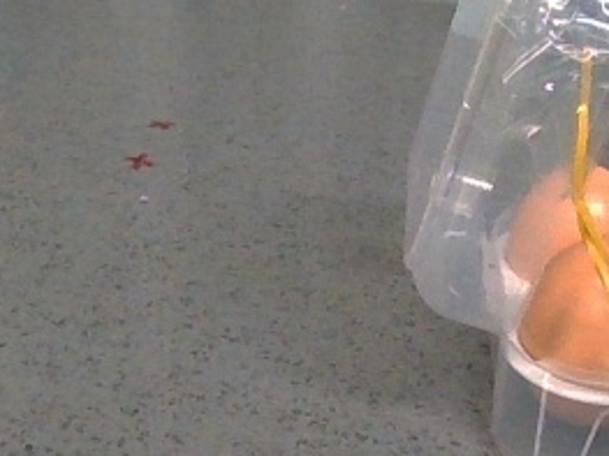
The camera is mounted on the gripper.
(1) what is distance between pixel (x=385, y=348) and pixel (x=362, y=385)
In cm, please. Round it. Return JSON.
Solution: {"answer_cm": 2}
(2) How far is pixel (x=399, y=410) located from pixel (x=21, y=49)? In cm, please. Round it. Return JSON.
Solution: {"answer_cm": 40}
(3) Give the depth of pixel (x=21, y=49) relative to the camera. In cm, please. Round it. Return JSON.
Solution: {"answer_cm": 57}
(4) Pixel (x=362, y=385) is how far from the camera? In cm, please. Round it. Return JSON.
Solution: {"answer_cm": 28}
